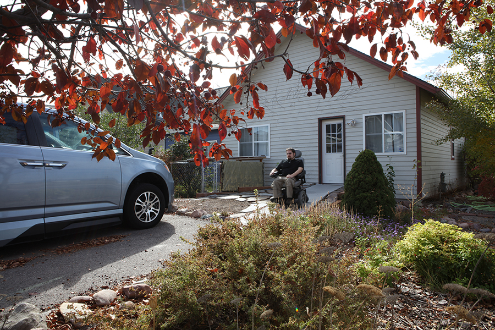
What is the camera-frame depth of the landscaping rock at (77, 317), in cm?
195.9
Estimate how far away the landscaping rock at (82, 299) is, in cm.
231.2
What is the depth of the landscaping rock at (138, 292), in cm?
240.2
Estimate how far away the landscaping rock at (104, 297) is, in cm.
231.6
